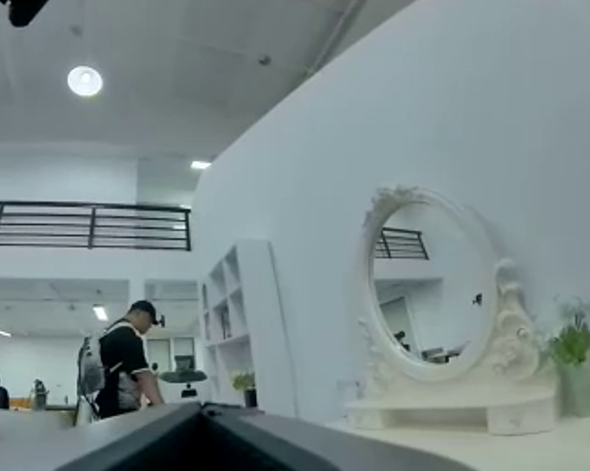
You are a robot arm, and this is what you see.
1. What depth would a depth sensor at the camera report for the surface at (68, 123)?
Estimated at 12.3 ft.
2. The surface at (292, 347) and the surface at (220, 109): which one is nearer to the camera?
The surface at (292, 347), I think.
3. Depth to the surface at (343, 198), please.
4.7 ft from the camera.
4. Work out how far the surface at (413, 391) is from the camera's viewpoint.
3.1 ft.
5. Check which of the surface at (21, 270) and the surface at (273, 272) is farther from the camera.
I think the surface at (21, 270).
6. How far is the surface at (21, 270) located from the surface at (343, 198)?
About 13.2 ft, straight-line.
